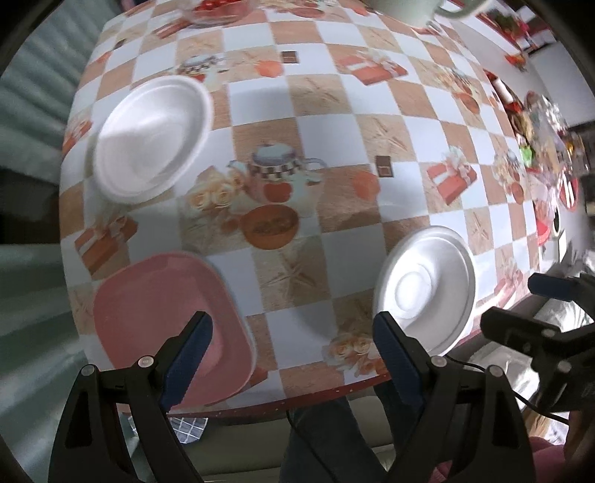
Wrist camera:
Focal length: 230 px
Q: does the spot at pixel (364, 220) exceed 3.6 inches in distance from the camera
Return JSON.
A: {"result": true}
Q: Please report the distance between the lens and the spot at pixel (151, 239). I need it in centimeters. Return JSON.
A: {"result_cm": 19.3}
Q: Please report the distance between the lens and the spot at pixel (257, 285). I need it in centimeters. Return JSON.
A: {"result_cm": 20.5}
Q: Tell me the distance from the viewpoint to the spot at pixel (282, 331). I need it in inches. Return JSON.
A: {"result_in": 8.2}
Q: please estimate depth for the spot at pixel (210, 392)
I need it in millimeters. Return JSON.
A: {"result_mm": 175}
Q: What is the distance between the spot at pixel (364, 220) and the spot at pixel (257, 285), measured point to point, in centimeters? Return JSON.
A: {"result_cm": 11.8}
